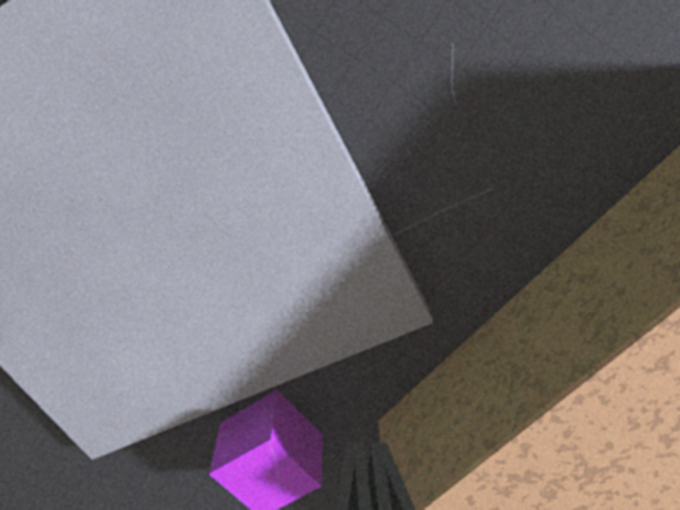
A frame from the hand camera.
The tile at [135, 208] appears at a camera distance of 137 mm.
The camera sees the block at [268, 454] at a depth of 156 mm.
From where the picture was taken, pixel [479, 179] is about 140 mm away.
